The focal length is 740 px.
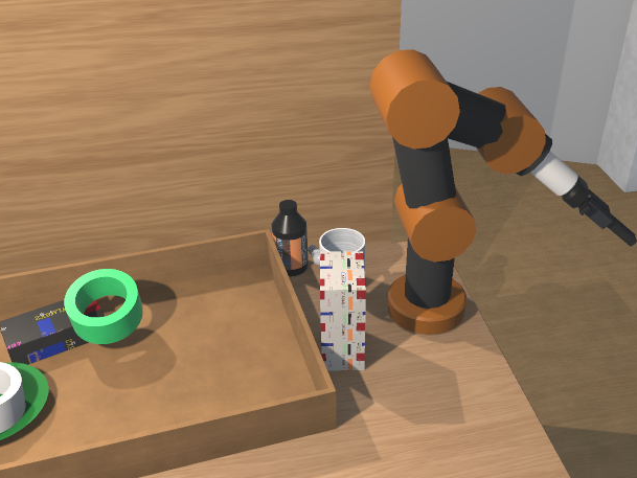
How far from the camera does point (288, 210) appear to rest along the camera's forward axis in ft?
4.073

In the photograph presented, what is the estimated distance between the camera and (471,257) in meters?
2.826

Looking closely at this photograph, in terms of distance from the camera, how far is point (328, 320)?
1.053 meters

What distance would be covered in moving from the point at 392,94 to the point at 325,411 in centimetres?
42.9

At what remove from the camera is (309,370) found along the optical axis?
1.104 m

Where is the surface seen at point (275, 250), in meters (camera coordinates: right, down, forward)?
(-0.072, 0.019, 1.240)

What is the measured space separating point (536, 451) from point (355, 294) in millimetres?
322

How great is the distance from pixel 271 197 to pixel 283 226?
0.456 m

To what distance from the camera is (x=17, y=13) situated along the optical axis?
1.377 meters

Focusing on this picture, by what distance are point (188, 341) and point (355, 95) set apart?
2.275ft

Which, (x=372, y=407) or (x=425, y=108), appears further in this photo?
(x=372, y=407)

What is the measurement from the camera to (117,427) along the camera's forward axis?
3.376ft

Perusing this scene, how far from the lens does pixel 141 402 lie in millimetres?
1066

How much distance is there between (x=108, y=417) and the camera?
1043 mm

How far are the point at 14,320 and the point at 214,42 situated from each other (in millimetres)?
662

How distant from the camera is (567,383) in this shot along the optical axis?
7.482 ft

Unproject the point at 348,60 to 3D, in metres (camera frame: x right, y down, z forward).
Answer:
(0.064, -0.373, 1.542)

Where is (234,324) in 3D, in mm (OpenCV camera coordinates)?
(-135, 139, 1197)

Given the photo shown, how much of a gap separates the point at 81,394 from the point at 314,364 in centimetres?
34.4
